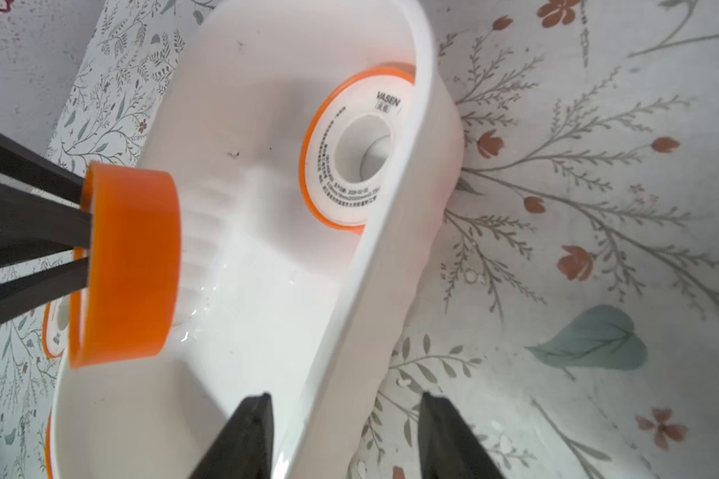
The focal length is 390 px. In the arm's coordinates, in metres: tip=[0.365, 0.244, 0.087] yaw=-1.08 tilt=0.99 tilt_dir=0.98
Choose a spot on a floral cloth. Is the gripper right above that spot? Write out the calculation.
Floral cloth: pixel (654, 324)
Going straight down, the gripper lands at: (456, 400)
Offset right in the image ~ 0.067 m
Offset up in the image ~ 0.023 m
Image right, in the arm's axes = (cos(yaw), sin(yaw)) = (cos(-1.08), sin(-1.08)) = (0.471, -0.882)
Image up, in the arm's axes = (-sin(yaw), cos(yaw)) = (0.882, 0.471)
Move = offset right * image right + offset up * image up = 0.067 * (0.471, -0.882) + 0.023 * (0.882, 0.471) = (0.052, -0.048) m
Target = tip + move = (0.365, 0.244) + (0.052, -0.048) = (0.417, 0.196) m
Distance to move = sqrt(0.052**2 + (-0.048)**2) = 0.071 m
Lined up (within 0.02 m)? 0.071 >= 0.02, so no
